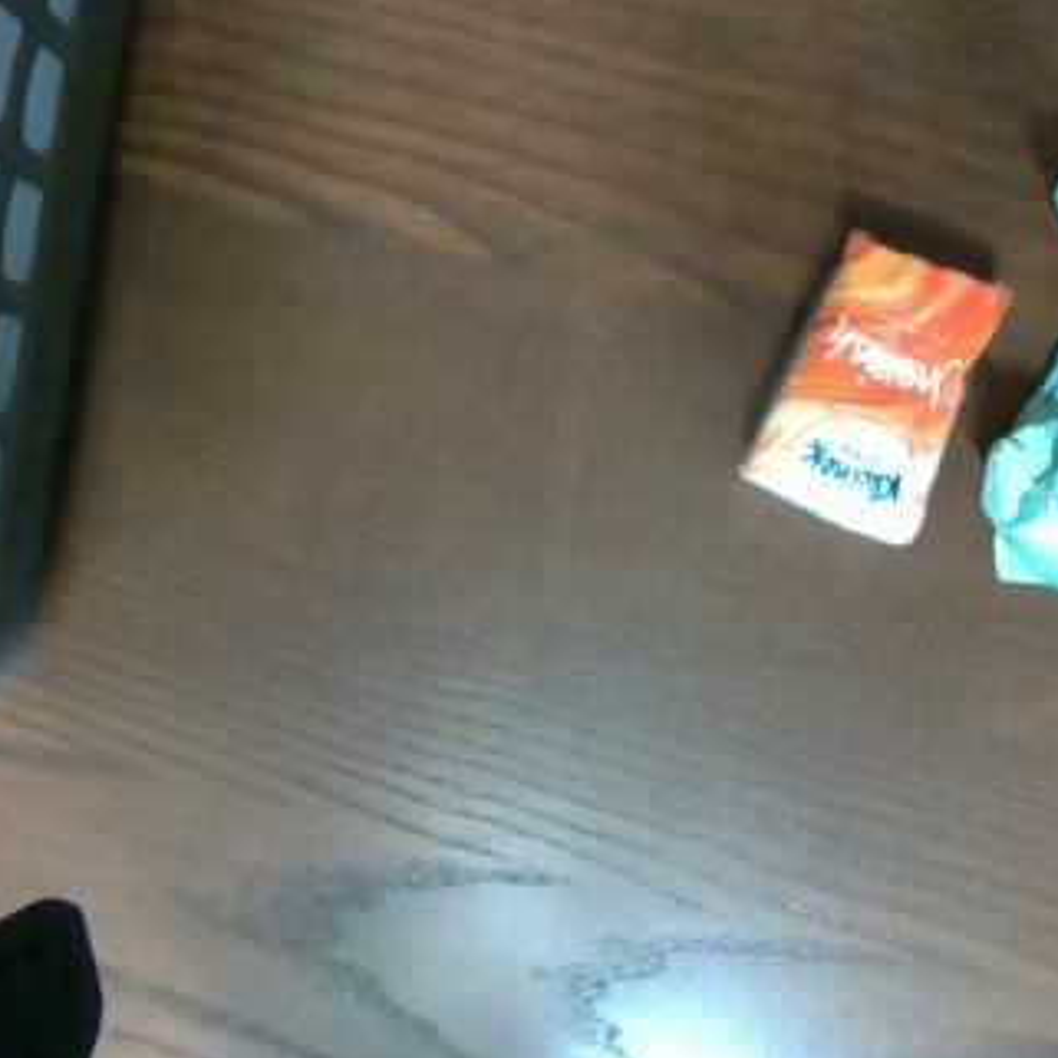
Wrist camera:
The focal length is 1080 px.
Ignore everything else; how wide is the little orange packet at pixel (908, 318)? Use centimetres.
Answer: The little orange packet at pixel (908, 318): about 4.6 centimetres.
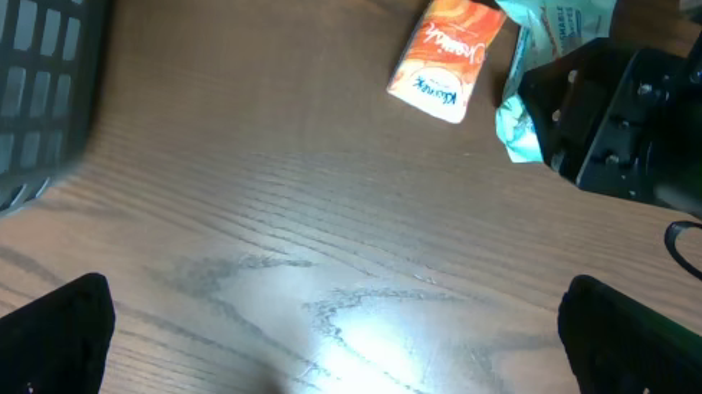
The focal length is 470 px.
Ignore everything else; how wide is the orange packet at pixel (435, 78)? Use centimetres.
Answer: The orange packet at pixel (435, 78): about 4.6 centimetres.
